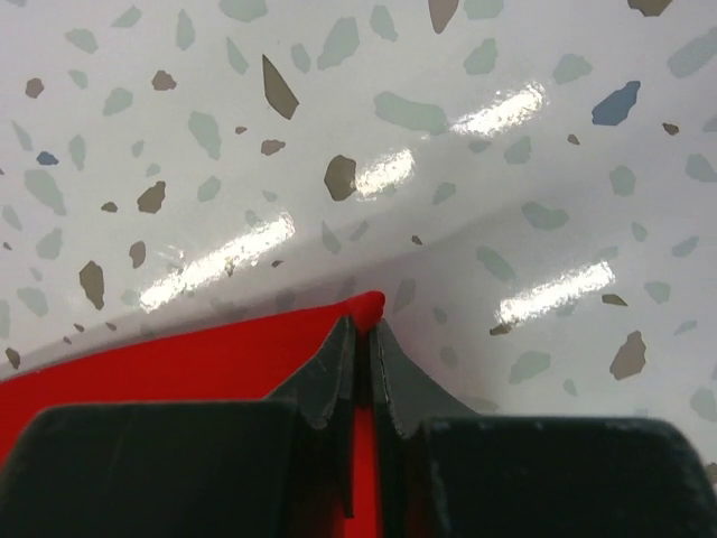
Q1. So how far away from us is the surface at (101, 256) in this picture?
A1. 217mm

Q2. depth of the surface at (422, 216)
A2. 188mm

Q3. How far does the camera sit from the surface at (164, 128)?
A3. 197mm

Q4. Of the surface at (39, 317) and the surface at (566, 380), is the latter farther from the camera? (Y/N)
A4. N

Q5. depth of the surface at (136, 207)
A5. 208mm

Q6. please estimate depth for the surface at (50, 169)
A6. 211mm

